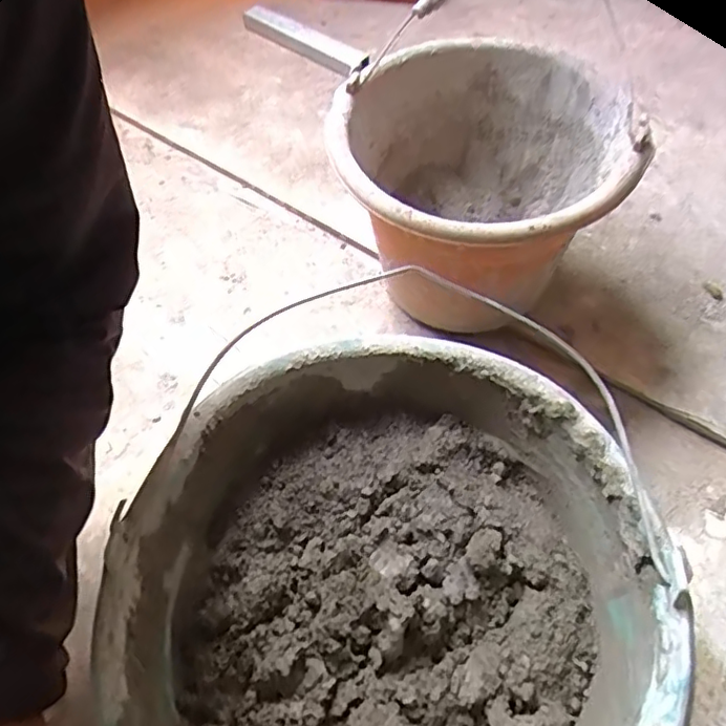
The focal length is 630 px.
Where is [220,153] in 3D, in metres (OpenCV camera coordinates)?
(-0.172, -0.254, 0.769)

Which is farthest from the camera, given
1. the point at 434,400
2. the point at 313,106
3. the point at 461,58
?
the point at 313,106

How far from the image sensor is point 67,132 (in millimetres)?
259

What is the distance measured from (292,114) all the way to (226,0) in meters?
0.327

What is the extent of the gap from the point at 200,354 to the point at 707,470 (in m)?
0.446

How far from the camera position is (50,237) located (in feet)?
1.000

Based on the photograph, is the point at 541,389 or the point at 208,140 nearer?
the point at 541,389

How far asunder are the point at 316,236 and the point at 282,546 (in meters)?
0.407

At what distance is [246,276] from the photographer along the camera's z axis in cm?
65.4

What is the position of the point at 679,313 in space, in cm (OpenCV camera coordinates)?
(31.5, -5.0, 63.2)

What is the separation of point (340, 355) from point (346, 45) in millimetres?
688

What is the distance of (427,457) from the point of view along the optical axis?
0.374 meters

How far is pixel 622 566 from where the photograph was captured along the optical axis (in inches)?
12.40

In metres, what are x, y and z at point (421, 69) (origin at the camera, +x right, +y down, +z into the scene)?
(0.054, -0.271, 0.587)

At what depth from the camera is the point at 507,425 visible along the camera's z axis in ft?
1.234

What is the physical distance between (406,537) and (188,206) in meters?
0.505

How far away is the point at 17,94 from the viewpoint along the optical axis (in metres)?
0.228

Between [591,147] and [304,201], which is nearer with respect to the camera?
[591,147]

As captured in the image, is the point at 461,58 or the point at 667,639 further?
the point at 461,58

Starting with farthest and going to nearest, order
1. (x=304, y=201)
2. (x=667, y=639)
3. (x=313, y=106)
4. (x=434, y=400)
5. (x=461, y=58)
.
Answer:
(x=313, y=106) → (x=304, y=201) → (x=461, y=58) → (x=434, y=400) → (x=667, y=639)

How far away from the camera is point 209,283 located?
0.648 m

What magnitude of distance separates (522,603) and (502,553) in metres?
0.028

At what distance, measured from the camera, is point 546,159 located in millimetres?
595
